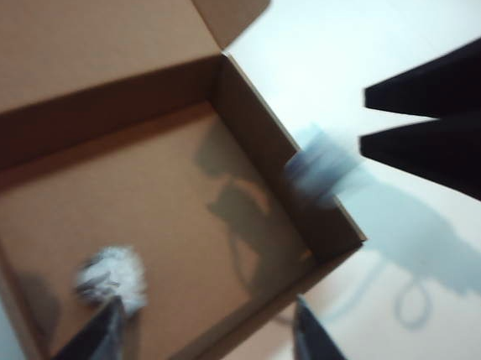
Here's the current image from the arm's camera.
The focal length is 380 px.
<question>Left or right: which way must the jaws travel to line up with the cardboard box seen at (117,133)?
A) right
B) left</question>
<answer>B</answer>
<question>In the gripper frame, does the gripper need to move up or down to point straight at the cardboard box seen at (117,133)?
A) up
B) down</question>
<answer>B</answer>
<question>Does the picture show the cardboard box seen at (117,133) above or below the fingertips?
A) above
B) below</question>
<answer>A</answer>
